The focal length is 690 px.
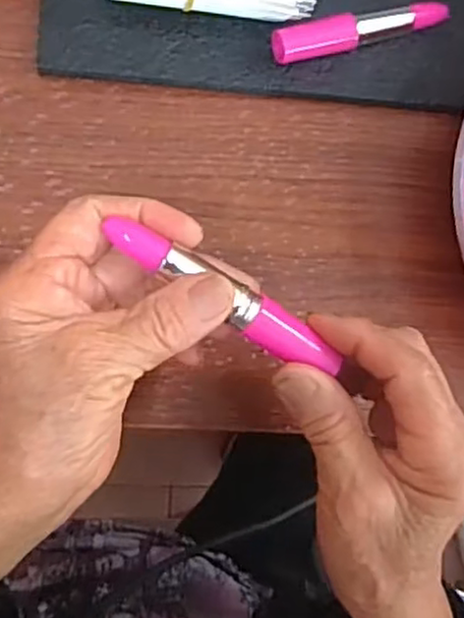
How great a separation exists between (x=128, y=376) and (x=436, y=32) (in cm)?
27.0

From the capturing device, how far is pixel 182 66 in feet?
1.165

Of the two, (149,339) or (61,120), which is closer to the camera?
(149,339)

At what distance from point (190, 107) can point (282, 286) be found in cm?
10.6

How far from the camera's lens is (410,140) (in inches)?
15.11

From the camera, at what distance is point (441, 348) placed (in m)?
0.378

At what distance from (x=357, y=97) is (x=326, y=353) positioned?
169 mm

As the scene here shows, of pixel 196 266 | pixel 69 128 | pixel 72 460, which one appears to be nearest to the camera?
pixel 72 460

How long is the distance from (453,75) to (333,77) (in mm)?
69

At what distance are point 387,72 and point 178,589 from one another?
307 millimetres

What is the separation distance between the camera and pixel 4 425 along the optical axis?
0.236 metres

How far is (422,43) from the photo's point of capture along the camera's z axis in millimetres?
380

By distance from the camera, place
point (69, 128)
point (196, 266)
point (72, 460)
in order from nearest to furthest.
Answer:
point (72, 460)
point (196, 266)
point (69, 128)

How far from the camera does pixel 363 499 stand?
0.259 m

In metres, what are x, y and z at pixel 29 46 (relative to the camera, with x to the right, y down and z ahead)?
(-0.105, -0.136, 0.354)

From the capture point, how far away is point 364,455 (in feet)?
0.877

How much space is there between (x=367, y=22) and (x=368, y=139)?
6.0cm

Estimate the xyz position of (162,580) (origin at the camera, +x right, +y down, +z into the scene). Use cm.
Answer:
(-3.8, 15.0, 38.7)

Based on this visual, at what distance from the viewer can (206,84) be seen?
360 millimetres

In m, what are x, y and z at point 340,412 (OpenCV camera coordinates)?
(0.042, 0.040, 0.272)

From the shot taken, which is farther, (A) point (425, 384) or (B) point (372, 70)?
(B) point (372, 70)

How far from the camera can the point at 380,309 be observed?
373 millimetres

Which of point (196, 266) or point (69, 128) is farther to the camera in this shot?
point (69, 128)
